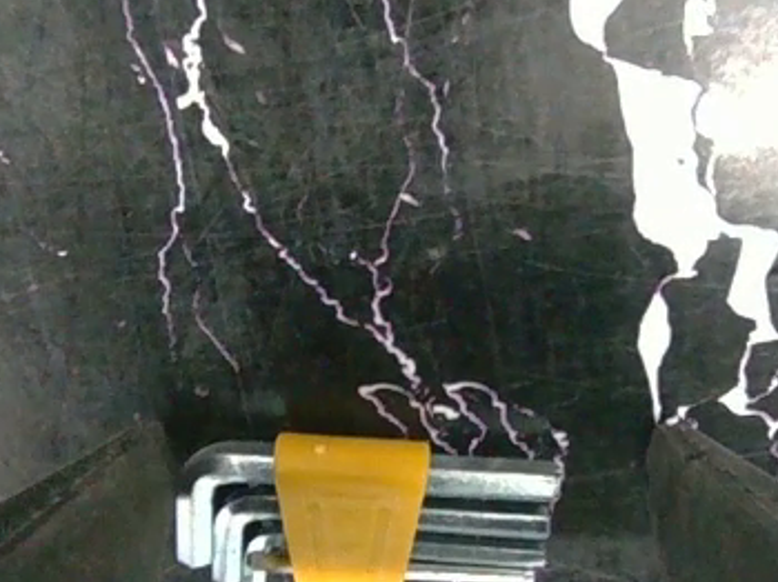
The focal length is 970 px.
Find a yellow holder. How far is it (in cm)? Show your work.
Position in the image: (350, 480)
Endpoints: (283, 517), (416, 528)
Span in the image = sqrt((416 - 283)**2 + (528 - 517)**2) = 133 px
Real span ~ 2.0 cm
Depth = focal length * real span / span in the image = 970 * 2.0 / 133 = 14.6 cm
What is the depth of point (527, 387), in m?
0.147
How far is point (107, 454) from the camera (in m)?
0.131
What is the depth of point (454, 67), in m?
0.126
